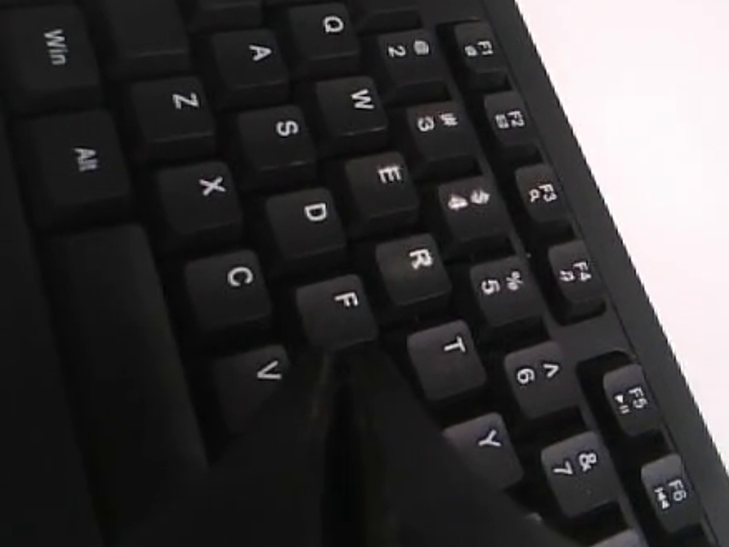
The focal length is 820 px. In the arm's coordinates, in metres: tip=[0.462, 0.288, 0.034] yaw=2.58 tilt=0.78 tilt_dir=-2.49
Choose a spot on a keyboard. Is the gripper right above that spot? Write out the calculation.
Keyboard: at (225, 130)
Where the gripper would land: (283, 466)
Offset right in the picture ≈ -0.014 m
Offset up in the picture ≈ 0.065 m
Picture right, in the arm's axes = (cos(yaw), sin(yaw)) = (cos(2.58), sin(2.58)) = (-0.846, 0.533)
Picture up, in the arm's axes = (-sin(yaw), cos(yaw)) = (-0.533, -0.846)
Move = offset right × picture right + offset up × picture up = -0.014 × (-0.846, 0.533) + 0.065 × (-0.533, -0.846) = (-0.023, -0.062) m
Target = tip + move = (0.462, 0.288) + (-0.023, -0.062) = (0.439, 0.226) m
Distance to move = √((-0.023)² + (-0.062)²) = 0.066 m
Lined up (within 0.02 m)? 0.066 ≥ 0.02, so no
